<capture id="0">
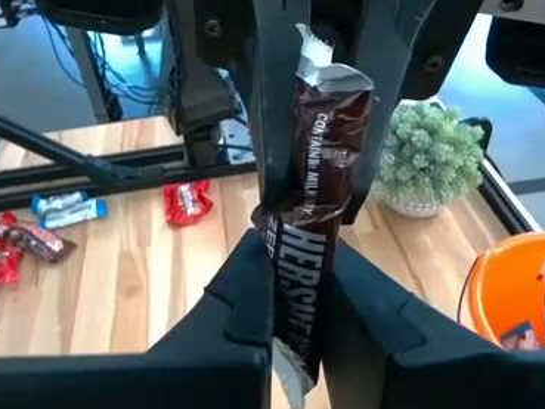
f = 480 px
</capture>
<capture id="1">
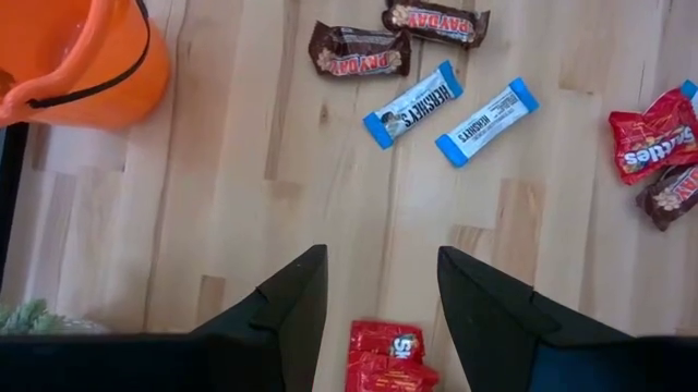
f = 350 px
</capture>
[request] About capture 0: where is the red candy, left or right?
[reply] left
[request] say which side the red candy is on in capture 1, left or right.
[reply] right
